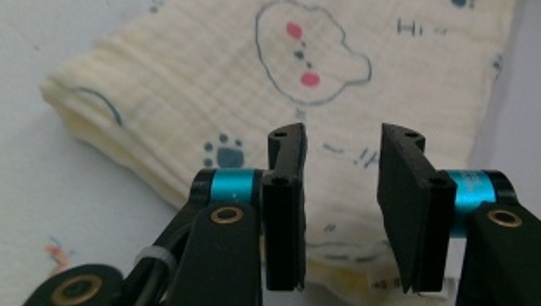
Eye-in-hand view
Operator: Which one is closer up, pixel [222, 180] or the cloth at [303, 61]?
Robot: Pixel [222, 180].
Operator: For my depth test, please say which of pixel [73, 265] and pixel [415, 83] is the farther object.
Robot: Pixel [415, 83].
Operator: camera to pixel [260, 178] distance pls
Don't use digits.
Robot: Eight centimetres.
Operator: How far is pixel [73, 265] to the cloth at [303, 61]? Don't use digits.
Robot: Twelve centimetres.
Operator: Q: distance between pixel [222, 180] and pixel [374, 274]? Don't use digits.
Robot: Five centimetres.
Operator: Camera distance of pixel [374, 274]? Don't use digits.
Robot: Ten centimetres.
